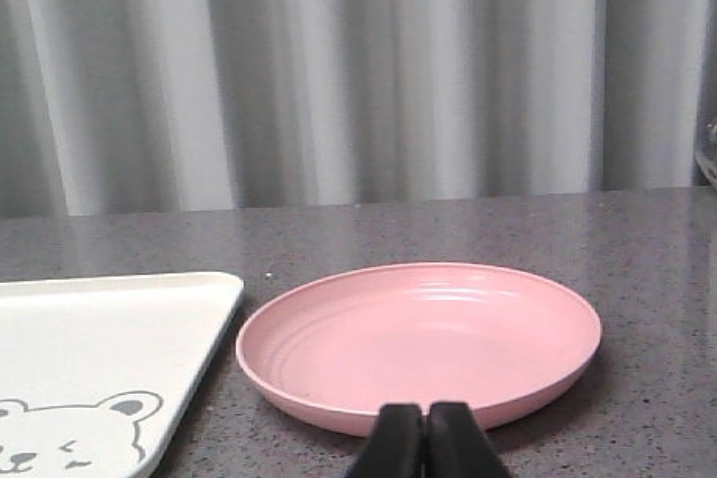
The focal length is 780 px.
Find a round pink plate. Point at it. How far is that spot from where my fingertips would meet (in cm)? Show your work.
Where the fingertips would meet: pixel (426, 462), depth ~ 12.0 cm
Round pink plate: pixel (491, 338), depth ~ 44.9 cm
Ahead = object depth - fingertip depth = 44.9 - 12.0 = 32.9 cm
Right of the fingertips ~ 3.8 cm
Down from the fingertips ~ 1.1 cm
Total distance = sqrt(ahead**2 + right**2 + down**2) = sqrt(32.9**2 + 3.8**2 + 1.1**2) = 33.1 cm
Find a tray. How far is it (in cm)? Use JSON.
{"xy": [63, 380], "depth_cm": 42.7}
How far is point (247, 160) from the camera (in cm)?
78.9
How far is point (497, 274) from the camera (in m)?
0.494
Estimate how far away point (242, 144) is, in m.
0.782
